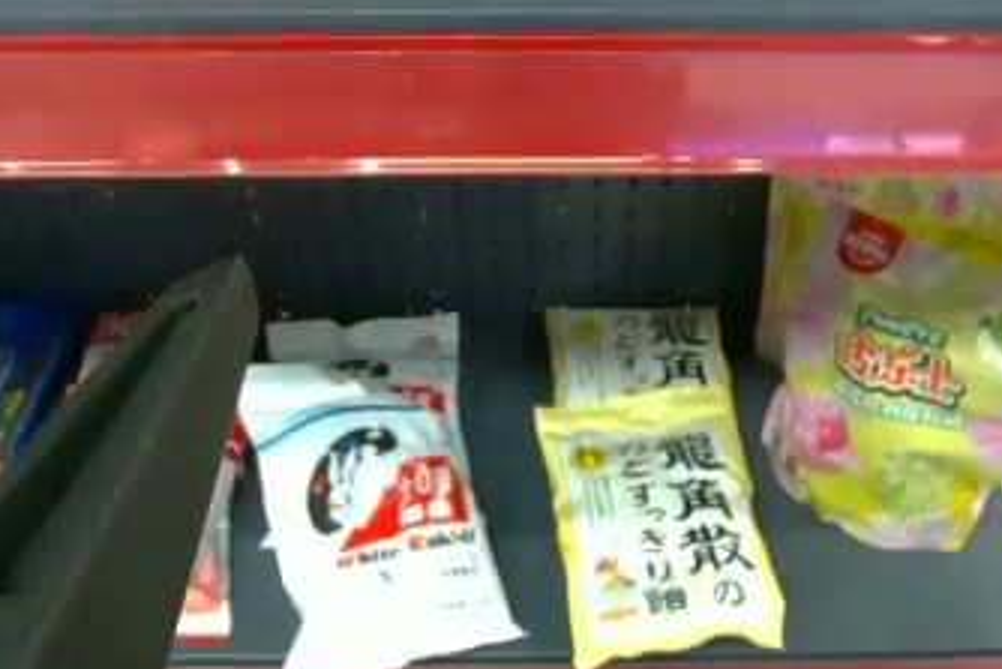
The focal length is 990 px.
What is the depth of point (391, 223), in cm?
66.4
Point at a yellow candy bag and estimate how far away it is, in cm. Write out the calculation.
Pixel: (667, 559)
Edges: (558, 543), (751, 514)
Apparent size = sqrt((751 - 558)^2 + (543 - 514)^2) = 195 px
Real size ≈ 11.6 cm
Distance = focal length * real size / apparent size = 990 * 11.6 / 195 = 58.9 cm
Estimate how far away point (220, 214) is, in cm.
65.4
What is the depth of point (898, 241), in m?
0.547
